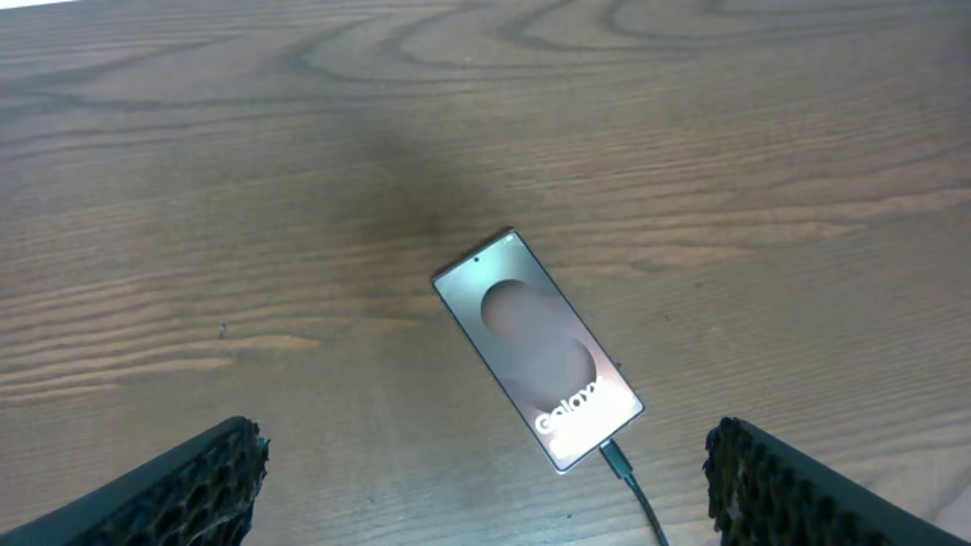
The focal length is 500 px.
Say whether the phone at pixel (571, 395) is less than 5 inches from the pincer tips. True or false? Answer: false
